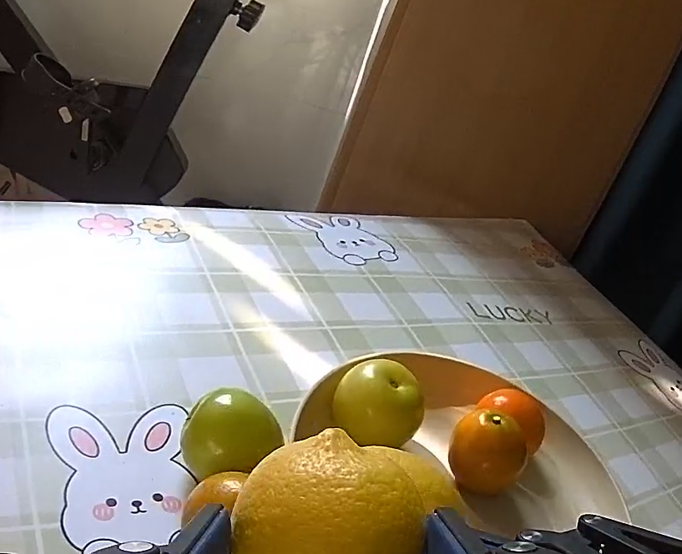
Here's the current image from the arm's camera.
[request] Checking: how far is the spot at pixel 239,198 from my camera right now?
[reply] 1483 millimeters
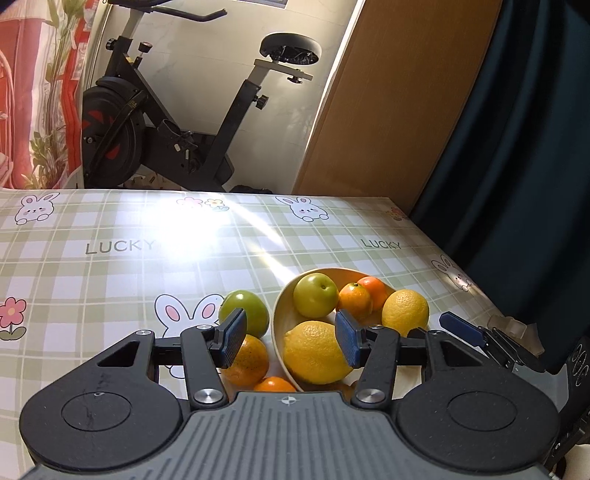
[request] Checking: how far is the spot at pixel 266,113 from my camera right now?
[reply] 1192 millimeters
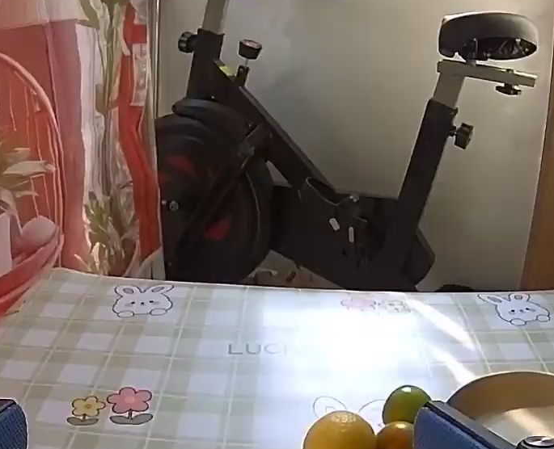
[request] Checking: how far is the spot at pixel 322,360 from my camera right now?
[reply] 589 millimeters
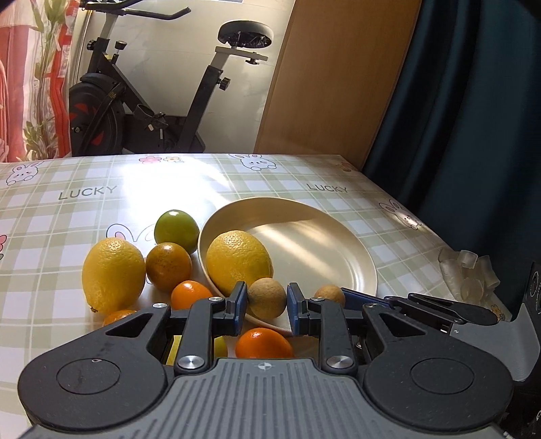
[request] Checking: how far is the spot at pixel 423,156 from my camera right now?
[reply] 506 millimeters
